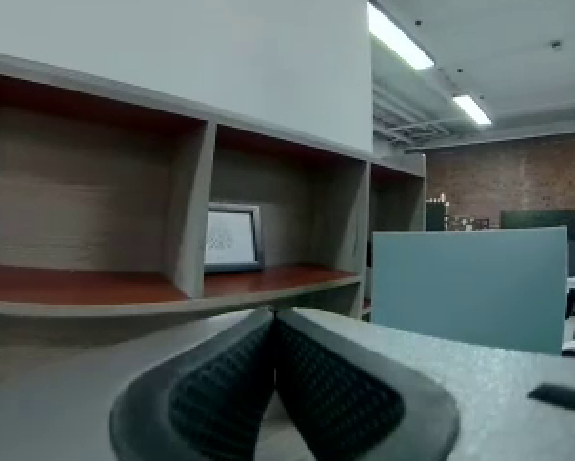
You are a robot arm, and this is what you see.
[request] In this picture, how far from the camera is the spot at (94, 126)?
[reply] 31.4 cm
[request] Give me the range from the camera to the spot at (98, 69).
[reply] 30.7 cm
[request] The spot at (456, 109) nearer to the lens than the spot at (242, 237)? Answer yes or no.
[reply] No
